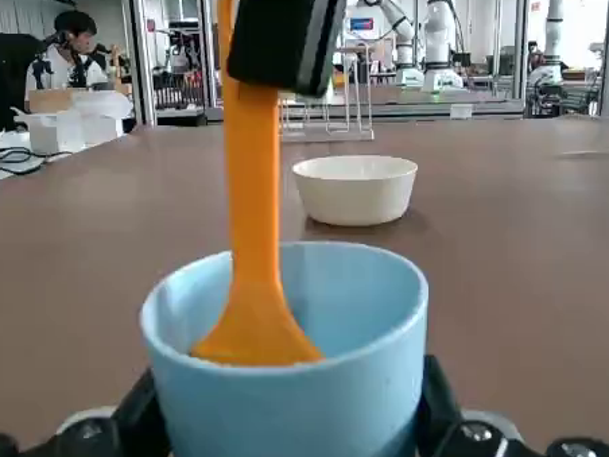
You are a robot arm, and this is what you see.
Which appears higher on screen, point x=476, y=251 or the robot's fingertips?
Point x=476, y=251
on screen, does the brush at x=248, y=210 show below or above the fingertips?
Above
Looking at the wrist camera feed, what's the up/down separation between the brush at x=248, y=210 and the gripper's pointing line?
Up: 0.053 metres
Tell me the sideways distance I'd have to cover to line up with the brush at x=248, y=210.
Left: 0.010 metres
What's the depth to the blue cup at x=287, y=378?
About 0.099 metres
